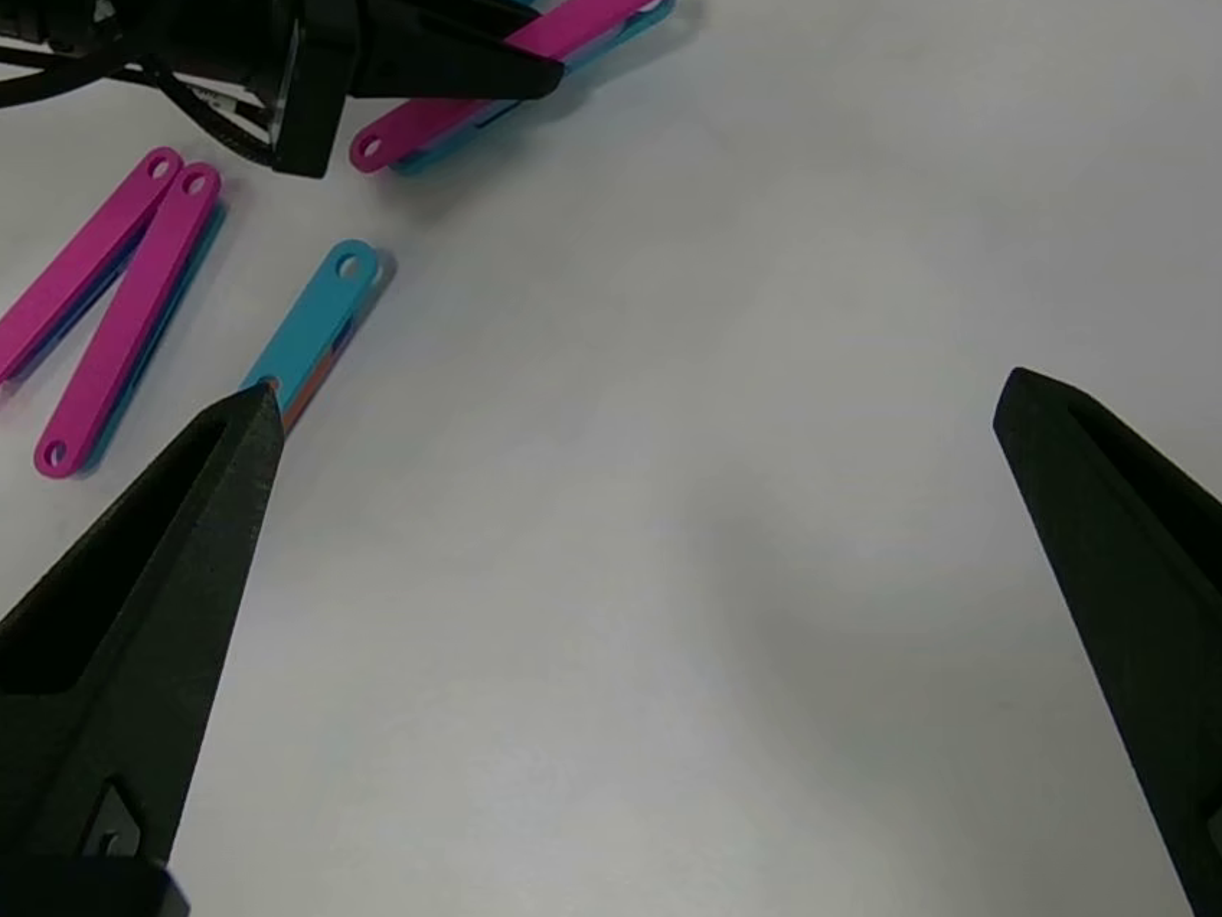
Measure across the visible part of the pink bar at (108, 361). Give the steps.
Actual size ≈ 12.8 cm
Opposite edges: (50, 477), (208, 165)
Apparent size = √((208 - 50)² + (477 - 165)²) = 350 px
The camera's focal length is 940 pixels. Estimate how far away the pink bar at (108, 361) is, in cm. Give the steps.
Distance from the camera = focal length × actual size / apparent size = 940 × 12.8 / 350 = 34.4 cm
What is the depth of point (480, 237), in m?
0.327
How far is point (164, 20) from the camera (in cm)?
24.2
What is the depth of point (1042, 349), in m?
0.266
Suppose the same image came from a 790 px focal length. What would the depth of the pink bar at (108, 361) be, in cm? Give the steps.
Distance from the camera = focal length × actual size / apparent size = 790 × 12.8 / 350 = 28.9 cm
